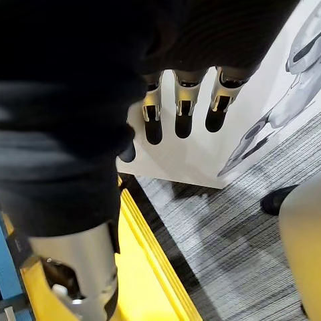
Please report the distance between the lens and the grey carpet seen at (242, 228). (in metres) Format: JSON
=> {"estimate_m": 0.517}
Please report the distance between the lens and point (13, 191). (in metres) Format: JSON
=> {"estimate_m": 0.050}
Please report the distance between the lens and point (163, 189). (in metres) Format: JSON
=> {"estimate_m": 0.636}
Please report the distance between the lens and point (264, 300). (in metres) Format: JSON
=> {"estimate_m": 0.477}
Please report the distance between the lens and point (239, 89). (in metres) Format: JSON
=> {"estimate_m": 0.115}
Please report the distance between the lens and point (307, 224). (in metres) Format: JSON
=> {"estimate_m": 0.174}
